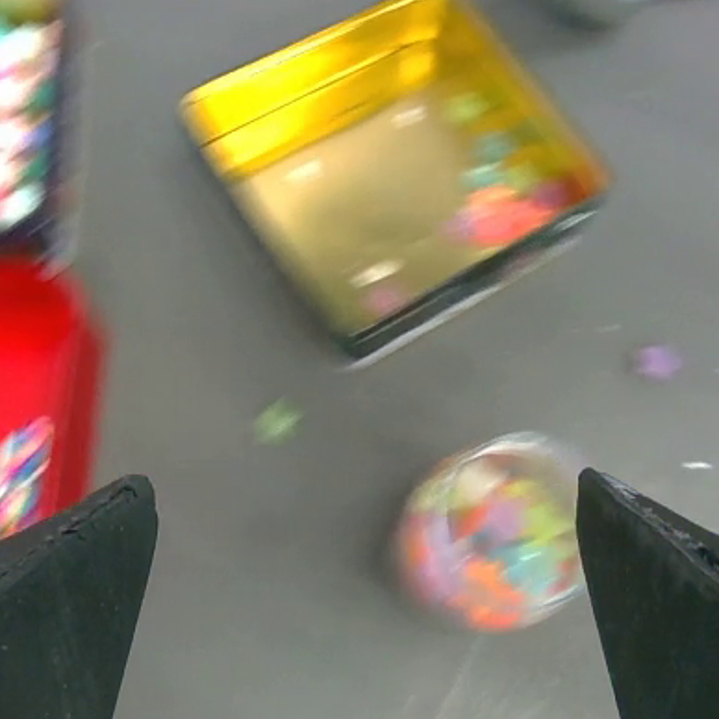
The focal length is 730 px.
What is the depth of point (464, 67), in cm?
44.2
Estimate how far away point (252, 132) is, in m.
0.430
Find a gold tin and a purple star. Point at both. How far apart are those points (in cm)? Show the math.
Gold tin: pixel (395, 158), depth: about 44.0 cm
Purple star: pixel (655, 362), depth: about 41.1 cm
Gap across the image: about 19.3 cm
Depth gap = 44.0 - 41.1 = 2.9 cm
Total distance = sqrt(gap across the image^2 + depth gap^2) = sqrt(19.3^2 + 2.9^2) = 19.5 cm
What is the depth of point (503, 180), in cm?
43.3
